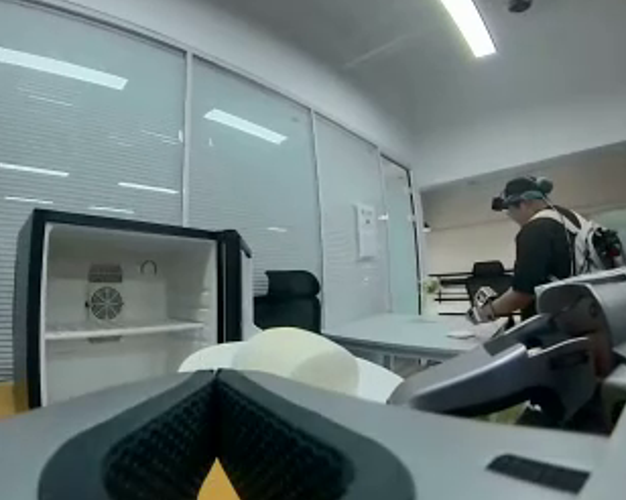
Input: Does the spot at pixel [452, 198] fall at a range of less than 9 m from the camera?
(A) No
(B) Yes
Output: (B)
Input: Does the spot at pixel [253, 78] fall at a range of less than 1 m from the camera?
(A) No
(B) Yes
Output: (A)
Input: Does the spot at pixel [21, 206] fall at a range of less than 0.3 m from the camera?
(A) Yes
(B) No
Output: (B)
